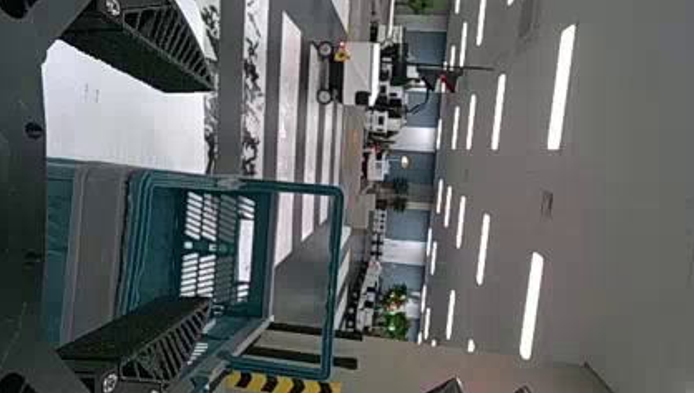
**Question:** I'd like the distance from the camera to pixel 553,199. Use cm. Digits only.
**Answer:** 372.9

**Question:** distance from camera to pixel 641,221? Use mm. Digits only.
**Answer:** 2387

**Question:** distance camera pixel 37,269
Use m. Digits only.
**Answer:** 0.121

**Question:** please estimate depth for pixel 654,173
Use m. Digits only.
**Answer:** 2.308

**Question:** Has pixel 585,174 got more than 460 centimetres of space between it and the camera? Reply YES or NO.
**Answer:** NO

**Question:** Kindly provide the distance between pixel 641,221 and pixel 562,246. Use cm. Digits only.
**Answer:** 111.8

